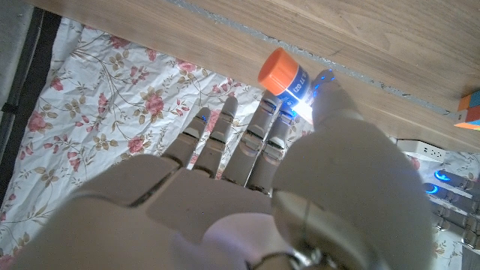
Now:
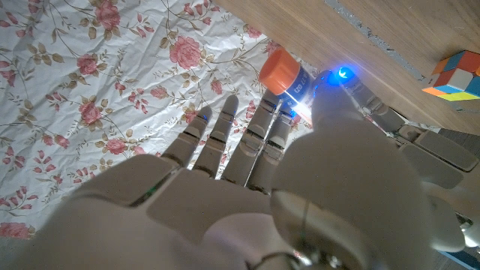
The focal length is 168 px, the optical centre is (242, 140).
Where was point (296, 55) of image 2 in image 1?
hidden
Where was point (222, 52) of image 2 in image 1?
[245, 116]
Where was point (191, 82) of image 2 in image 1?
hidden
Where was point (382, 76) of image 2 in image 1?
[403, 115]
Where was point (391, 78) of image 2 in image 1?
[413, 115]
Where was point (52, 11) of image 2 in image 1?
[114, 109]
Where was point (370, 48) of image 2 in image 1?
[385, 95]
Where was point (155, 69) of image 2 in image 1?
hidden
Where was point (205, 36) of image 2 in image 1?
hidden
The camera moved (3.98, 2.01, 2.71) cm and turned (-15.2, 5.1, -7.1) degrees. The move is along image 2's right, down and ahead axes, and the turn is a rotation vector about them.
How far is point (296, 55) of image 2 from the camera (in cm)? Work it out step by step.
In image 1: hidden, so can't triangulate
Depth ≈ 53.1 cm
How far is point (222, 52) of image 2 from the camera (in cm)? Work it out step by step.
In image 1: (245, 116)
Lens distortion: small, but non-square pixels can throw off triangulation
Depth ≈ 49.1 cm
